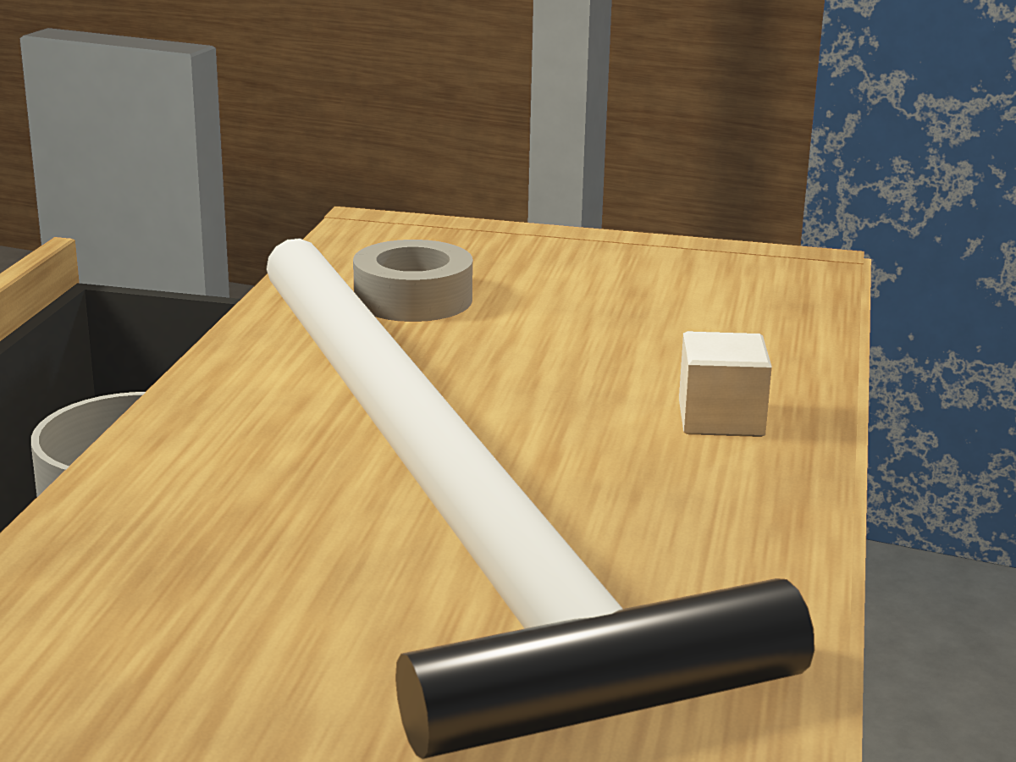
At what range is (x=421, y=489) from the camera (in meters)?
0.54

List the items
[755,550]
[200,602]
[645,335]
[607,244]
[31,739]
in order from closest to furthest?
[31,739], [200,602], [755,550], [645,335], [607,244]

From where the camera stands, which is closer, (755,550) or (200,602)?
(200,602)

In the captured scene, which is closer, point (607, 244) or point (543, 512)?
point (543, 512)

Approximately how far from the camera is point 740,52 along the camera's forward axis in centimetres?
361.2

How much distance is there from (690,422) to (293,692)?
205 millimetres

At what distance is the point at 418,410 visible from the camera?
0.54m

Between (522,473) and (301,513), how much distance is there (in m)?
0.08

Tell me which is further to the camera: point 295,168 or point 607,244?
point 295,168

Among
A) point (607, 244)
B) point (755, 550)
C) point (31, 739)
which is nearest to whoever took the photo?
point (31, 739)

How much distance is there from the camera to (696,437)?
583 mm

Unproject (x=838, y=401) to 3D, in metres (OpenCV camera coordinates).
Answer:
(0.127, 0.008, 0.614)

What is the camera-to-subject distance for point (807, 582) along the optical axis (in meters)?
0.49

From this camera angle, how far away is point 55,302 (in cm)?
81.3

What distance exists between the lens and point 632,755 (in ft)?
1.35

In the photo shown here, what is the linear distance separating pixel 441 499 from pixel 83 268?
2.26 m

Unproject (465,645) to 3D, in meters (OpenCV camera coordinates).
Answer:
(-0.011, 0.067, 0.409)

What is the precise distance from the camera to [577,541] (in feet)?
1.68

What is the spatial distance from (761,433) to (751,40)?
3143mm

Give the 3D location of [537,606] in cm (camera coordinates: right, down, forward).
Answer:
(0.8, 6.2, 44.0)

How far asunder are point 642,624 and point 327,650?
9.3 cm

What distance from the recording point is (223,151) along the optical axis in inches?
164.99

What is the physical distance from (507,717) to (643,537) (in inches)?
4.96
